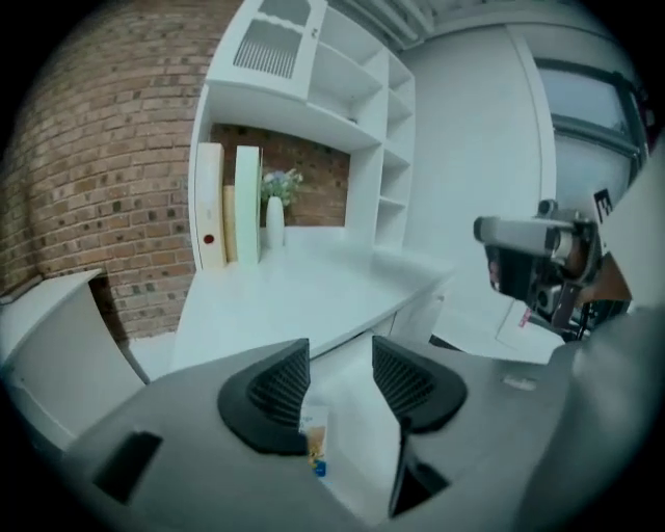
Prompt: How far away does the vase @ x=274, y=220 sit from the point where this was shot, in centimeters? Tell me briefly.
Response: Close to 60.2 centimetres.

Prompt: From where the camera stands, is point x=345, y=171 or point x=375, y=330 closer? Tell me briefly.
Response: Should be point x=375, y=330.

Prompt: How much farther than point x=404, y=271 is point x=304, y=197 from the camera, in centimeters? Tell me briefly.
Response: Just about 30.9 centimetres.

Prompt: Along the viewing direction, how far away is point x=386, y=168, in centimeters? Tell me briefly.
Response: The camera is 89.3 centimetres from point x=386, y=168.

